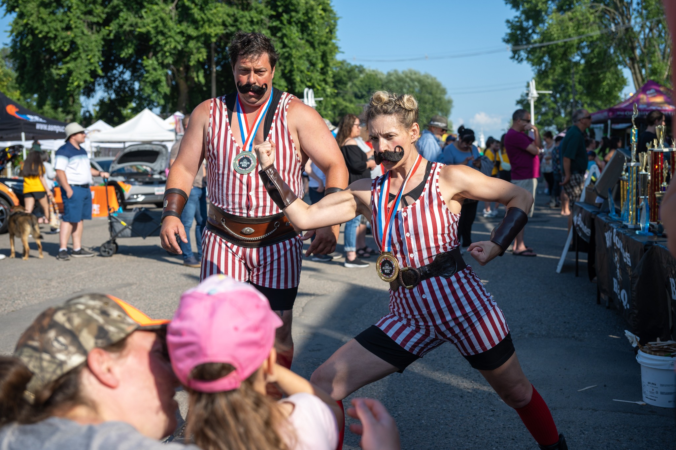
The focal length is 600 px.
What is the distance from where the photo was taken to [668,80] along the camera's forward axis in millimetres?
28578

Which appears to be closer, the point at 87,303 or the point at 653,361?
the point at 87,303

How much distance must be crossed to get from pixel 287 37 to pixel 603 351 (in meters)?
27.4

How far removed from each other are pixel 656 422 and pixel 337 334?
259 centimetres

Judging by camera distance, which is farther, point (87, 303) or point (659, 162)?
point (659, 162)

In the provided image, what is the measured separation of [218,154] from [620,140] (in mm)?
15074

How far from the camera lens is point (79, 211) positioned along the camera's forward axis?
894 centimetres

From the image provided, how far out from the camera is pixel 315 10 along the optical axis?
30.3m

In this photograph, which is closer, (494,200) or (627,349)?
(494,200)

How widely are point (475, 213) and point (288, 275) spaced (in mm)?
5798

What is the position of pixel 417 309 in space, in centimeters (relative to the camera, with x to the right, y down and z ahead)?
(34, 36, 253)

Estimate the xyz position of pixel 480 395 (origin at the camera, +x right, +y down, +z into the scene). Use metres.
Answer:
(0.94, 1.12, 3.94)

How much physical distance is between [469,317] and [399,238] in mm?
442

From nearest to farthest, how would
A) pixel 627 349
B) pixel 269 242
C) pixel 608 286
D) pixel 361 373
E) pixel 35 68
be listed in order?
pixel 361 373, pixel 269 242, pixel 627 349, pixel 608 286, pixel 35 68

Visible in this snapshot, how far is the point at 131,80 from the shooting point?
33.4 m

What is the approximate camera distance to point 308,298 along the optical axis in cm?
666

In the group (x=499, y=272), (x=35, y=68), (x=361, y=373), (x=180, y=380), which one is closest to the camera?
(x=180, y=380)

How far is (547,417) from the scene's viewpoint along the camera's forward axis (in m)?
2.62

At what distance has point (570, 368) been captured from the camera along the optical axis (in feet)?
14.1

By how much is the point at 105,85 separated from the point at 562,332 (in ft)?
110

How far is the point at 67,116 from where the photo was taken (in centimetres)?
4006

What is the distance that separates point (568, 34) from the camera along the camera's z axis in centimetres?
3197

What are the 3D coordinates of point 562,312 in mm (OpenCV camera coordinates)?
(2182, 847, 5785)
